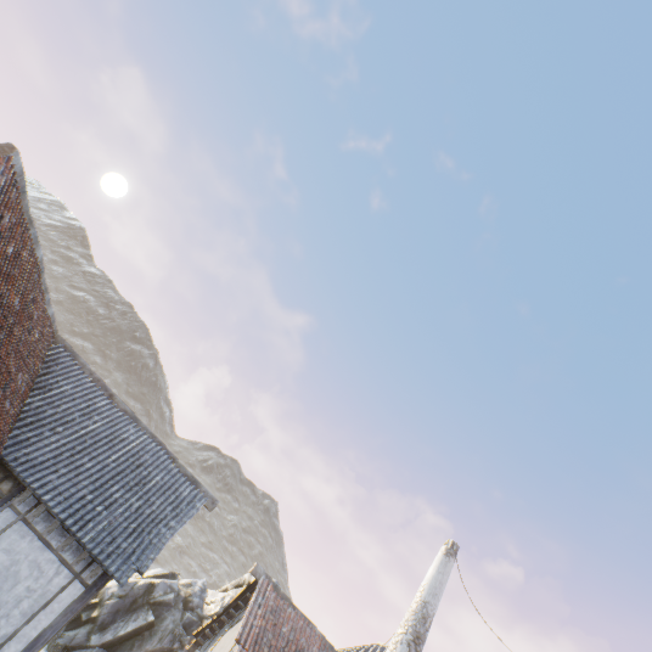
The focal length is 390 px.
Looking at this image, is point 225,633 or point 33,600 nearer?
point 33,600

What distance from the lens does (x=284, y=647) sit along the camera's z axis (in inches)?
477

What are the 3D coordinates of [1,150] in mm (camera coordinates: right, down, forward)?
(-5627, -3055, 7204)

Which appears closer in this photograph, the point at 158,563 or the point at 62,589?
the point at 62,589

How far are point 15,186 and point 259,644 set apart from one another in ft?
43.3

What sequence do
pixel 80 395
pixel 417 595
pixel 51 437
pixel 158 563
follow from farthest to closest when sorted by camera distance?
pixel 158 563
pixel 417 595
pixel 80 395
pixel 51 437

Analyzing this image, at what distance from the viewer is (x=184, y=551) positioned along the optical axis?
67.3 meters

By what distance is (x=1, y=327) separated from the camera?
8206 millimetres

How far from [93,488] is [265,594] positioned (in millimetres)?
6701

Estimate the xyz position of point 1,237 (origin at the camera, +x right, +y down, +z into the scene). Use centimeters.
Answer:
(-587, -159, 750)

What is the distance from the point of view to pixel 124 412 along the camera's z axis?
13.2 m

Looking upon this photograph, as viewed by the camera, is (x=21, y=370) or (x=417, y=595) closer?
(x=21, y=370)

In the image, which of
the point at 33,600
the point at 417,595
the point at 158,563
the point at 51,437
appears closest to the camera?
the point at 33,600

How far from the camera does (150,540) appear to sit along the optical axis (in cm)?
1066

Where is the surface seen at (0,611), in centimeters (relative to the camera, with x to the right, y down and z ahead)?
(-723, 639, 910)

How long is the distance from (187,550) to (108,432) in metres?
69.8

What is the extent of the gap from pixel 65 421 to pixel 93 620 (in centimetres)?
1150

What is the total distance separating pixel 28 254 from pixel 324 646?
48.6 ft

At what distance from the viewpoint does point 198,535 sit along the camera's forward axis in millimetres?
79328

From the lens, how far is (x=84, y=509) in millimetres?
10071

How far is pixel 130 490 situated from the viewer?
11386 mm

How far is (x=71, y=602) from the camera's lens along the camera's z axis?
9.60m

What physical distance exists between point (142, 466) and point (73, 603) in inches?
139
